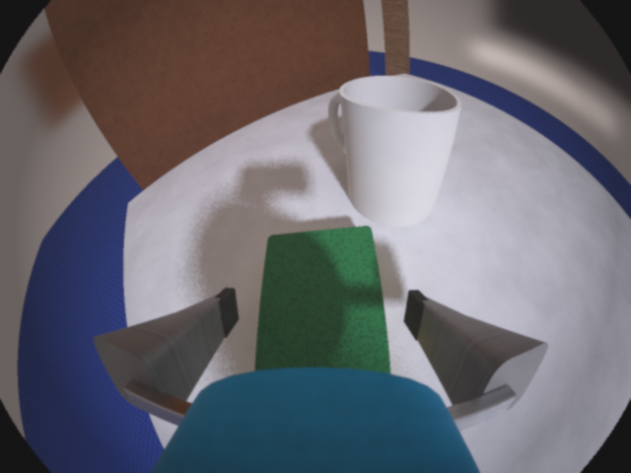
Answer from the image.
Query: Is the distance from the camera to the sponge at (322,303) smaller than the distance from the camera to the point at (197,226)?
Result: Yes.
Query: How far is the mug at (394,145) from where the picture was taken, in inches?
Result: The mug at (394,145) sits about 4.7 inches away.
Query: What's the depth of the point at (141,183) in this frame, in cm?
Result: The camera is 41.5 centimetres from the point at (141,183).
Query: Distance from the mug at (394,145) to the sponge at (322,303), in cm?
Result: It's about 10.4 centimetres.
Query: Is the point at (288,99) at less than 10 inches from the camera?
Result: No.
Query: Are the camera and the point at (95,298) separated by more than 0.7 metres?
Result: Yes.
